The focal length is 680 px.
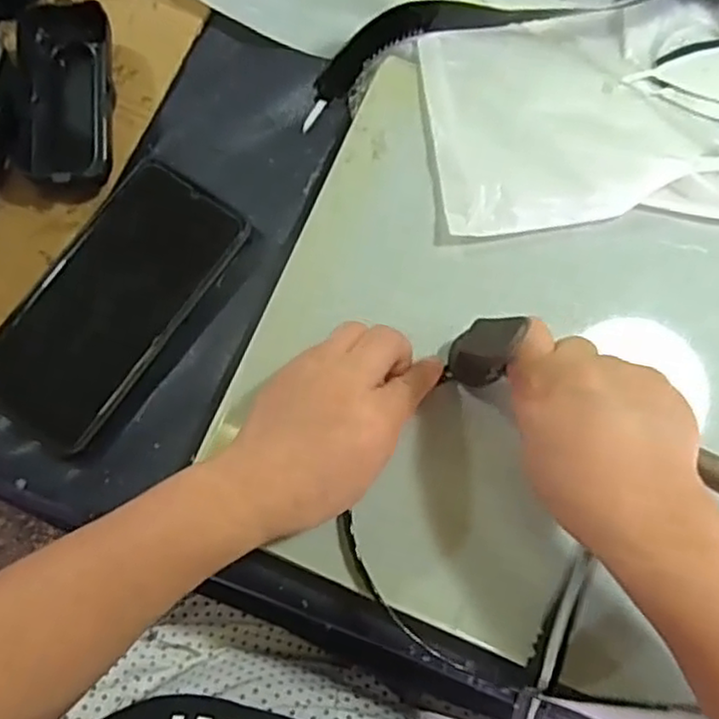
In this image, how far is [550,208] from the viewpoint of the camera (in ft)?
1.242

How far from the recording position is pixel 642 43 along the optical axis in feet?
1.402

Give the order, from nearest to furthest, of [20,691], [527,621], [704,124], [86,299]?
[20,691] < [527,621] < [86,299] < [704,124]

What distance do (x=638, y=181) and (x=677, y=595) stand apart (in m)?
0.229

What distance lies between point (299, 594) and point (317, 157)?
0.819 ft

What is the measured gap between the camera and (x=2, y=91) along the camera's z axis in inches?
14.13

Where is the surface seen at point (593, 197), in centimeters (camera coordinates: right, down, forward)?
(12.3, -8.5, 38.2)

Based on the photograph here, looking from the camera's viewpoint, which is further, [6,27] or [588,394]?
[6,27]

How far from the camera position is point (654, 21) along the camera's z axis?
1.413 ft

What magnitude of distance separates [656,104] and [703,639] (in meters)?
0.295

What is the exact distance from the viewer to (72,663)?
0.872 feet

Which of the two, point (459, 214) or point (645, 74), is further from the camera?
point (645, 74)

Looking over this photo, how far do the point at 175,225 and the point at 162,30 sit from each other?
132 mm

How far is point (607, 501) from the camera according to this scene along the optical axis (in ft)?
0.879

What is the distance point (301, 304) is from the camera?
1.189 ft

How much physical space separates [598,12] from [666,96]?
0.067 m

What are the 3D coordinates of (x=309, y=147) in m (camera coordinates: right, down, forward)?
(-0.032, -0.124, 0.411)

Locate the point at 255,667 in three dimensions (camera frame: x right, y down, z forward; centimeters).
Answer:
(-6.7, 19.5, 41.3)

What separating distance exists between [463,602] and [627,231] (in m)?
0.215

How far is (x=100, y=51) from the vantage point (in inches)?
15.56

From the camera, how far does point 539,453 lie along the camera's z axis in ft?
0.932

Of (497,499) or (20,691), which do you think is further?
(497,499)

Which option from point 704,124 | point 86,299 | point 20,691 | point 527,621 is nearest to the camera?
point 20,691
